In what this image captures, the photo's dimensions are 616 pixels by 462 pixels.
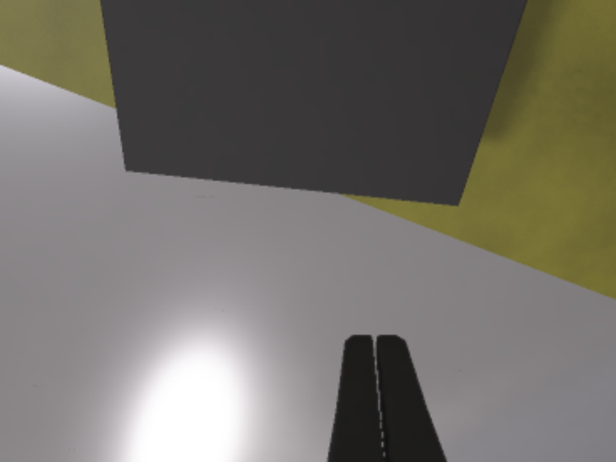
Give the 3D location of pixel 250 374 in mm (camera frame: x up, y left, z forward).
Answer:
(-103, 41, 344)

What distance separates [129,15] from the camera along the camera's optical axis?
0.155 metres

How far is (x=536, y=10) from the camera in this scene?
0.679 ft

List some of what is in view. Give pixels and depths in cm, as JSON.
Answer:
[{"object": "box", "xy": [312, 59], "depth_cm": 16.0}]

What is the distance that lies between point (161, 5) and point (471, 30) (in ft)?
0.312

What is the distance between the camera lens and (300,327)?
1.038 ft

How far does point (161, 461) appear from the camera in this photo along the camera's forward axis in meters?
0.412

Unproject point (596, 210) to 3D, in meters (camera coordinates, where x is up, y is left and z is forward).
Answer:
(0.011, -0.159, 0.260)

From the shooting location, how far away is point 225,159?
181 millimetres

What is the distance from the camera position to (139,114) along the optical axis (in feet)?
0.565

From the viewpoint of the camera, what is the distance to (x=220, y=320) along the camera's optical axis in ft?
1.032

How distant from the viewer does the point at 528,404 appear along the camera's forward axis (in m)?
0.359
